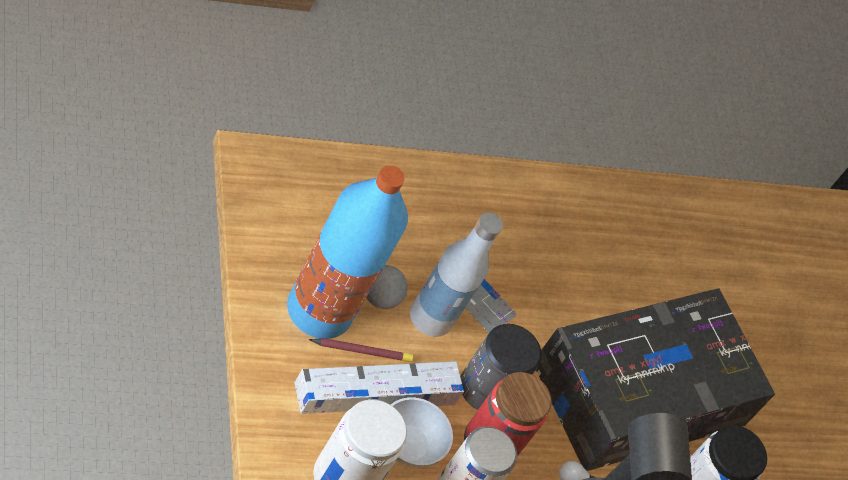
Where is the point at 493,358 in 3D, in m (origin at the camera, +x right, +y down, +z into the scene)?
(0.086, 0.146, 2.587)

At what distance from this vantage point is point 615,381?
8.682 ft

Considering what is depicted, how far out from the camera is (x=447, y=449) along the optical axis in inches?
101.70

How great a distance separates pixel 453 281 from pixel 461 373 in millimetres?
150

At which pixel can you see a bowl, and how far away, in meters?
(424, 432), 2.623 meters

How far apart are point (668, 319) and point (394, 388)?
15.08 inches

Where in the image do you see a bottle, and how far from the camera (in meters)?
(349, 255), 2.497 meters

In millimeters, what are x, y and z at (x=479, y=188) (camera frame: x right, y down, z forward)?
(76, -70, 2861)

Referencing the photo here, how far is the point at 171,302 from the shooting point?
369.3 centimetres

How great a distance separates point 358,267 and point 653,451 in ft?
1.611

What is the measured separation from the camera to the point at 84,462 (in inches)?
136.92

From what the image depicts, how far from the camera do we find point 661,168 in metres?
4.214

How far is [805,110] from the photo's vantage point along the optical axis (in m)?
4.425

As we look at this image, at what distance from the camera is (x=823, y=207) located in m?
3.040

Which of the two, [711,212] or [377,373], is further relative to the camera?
[711,212]

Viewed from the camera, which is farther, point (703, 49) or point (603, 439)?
point (703, 49)

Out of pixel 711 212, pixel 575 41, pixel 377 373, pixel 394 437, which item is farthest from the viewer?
pixel 575 41

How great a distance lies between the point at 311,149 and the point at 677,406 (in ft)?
1.956

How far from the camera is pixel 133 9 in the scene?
401.0 centimetres
